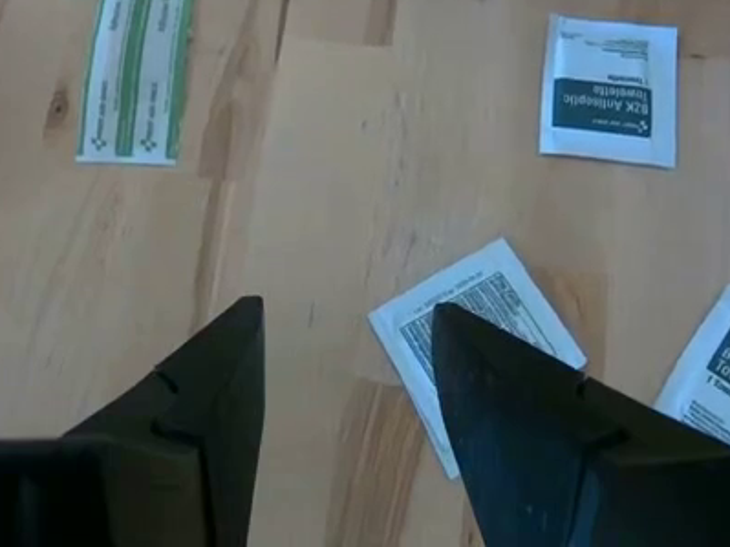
Making a two-panel strip of the green-striped strip at (136, 35) and the small white packet at (611, 61) arranged as they are in the photo, which panel goes on the left, the green-striped strip at (136, 35) or the small white packet at (611, 61)?
1. the small white packet
2. the green-striped strip
2
If things can only be pushed rightward in the camera's view, which of the small white packet at (611, 61) or the green-striped strip at (136, 35) should be pushed to widen the gap between them?
1. the green-striped strip
2. the small white packet
2
